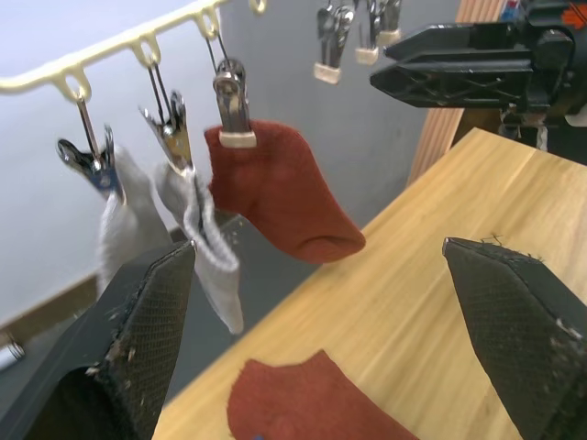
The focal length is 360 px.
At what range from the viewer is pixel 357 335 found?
12.73 inches

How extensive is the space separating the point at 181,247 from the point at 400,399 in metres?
0.26

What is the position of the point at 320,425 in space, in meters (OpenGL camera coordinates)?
(0.026, -0.160, -0.269)

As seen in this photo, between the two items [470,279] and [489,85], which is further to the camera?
[489,85]

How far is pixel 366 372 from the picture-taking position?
11.75 inches

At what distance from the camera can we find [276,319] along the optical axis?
1.105ft

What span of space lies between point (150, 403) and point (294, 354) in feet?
0.85

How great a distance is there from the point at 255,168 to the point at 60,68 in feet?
0.45

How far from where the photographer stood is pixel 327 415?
0.27 metres

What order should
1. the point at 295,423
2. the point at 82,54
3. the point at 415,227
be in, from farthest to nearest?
the point at 415,227 → the point at 295,423 → the point at 82,54

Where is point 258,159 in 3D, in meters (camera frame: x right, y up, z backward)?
(-0.020, 0.038, -0.254)

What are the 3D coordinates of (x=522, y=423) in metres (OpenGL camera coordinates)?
(0.047, -0.042, -0.070)

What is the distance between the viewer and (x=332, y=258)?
0.36 meters

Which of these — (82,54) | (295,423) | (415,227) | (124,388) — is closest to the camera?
(124,388)

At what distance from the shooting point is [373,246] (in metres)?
0.40

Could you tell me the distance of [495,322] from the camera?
80mm

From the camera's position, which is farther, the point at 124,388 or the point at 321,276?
the point at 321,276

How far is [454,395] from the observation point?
11.20 inches

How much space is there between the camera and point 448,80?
173 mm

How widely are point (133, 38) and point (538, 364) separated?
0.603 ft

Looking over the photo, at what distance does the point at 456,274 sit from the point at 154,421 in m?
0.08

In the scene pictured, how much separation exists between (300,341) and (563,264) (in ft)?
0.98

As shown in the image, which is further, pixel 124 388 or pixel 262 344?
pixel 262 344
